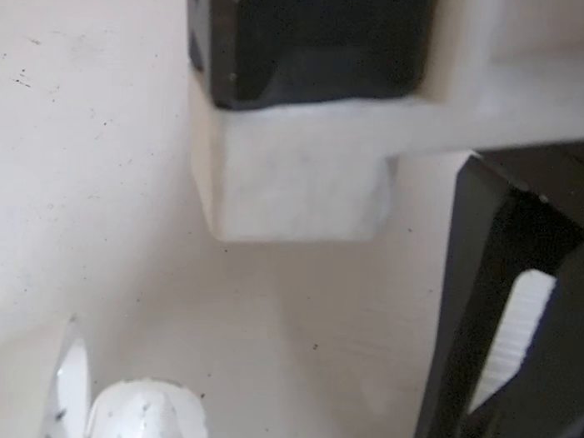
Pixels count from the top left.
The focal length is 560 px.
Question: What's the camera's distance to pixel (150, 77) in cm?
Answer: About 33.7 cm

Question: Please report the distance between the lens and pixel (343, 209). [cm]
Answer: About 10.2 cm

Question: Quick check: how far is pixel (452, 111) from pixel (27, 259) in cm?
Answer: About 18.8 cm

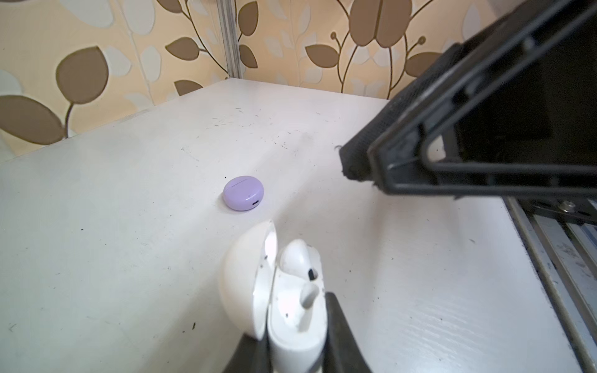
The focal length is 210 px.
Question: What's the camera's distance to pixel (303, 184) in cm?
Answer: About 29.2 cm

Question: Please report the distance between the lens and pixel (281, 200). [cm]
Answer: About 26.7 cm

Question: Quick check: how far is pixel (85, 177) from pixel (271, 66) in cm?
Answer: About 60.3 cm

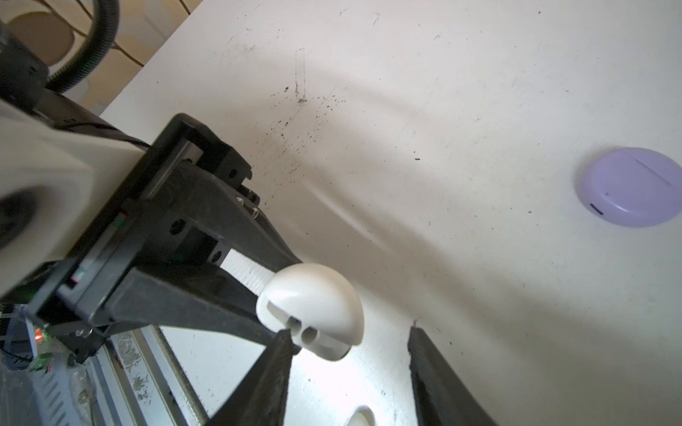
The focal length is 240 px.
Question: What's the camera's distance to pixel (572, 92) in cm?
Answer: About 19.4 cm

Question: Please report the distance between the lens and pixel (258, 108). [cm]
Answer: About 29.3 cm

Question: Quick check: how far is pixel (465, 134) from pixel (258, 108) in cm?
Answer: About 23.5 cm

